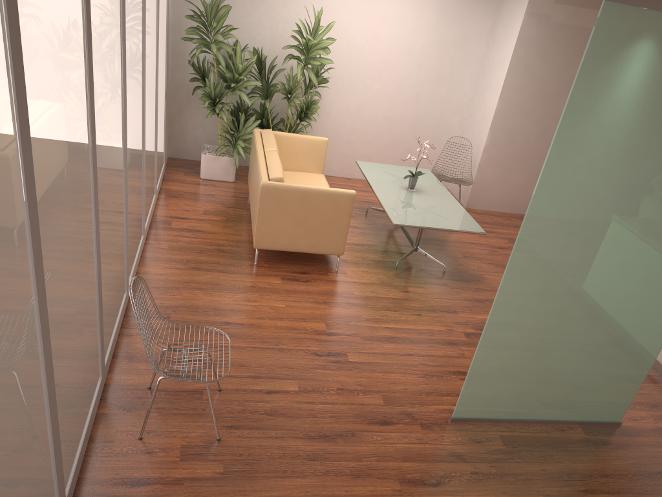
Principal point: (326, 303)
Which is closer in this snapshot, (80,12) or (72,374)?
(80,12)

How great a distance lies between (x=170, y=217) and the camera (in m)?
5.93

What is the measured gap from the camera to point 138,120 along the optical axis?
4407 mm

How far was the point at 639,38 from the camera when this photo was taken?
2.70 metres

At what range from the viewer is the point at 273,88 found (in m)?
6.66

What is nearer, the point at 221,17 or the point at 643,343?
the point at 643,343

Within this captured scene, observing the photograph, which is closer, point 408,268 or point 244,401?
point 244,401

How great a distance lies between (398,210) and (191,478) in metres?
3.43

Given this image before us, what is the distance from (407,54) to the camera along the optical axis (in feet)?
23.9

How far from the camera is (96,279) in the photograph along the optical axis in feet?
10.3

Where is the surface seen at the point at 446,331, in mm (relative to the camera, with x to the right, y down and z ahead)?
(1019, 236, 4866)

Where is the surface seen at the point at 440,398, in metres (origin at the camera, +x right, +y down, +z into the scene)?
(0.81, 0.67, 4.06)

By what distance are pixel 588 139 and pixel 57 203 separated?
8.34 ft

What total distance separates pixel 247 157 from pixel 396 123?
206cm

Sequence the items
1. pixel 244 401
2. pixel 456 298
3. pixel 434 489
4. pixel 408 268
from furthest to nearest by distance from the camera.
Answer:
pixel 408 268 → pixel 456 298 → pixel 244 401 → pixel 434 489

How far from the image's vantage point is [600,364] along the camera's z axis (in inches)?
149

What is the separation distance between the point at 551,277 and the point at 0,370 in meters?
2.85

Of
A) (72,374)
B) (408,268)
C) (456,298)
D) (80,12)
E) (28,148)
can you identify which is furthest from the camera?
(408,268)

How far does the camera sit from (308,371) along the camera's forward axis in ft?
13.4

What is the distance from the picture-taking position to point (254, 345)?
4.24 metres

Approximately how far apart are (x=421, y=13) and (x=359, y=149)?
5.94 feet

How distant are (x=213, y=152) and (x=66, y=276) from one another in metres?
4.94

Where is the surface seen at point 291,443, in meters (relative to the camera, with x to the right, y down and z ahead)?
(-0.22, 0.84, 3.44)
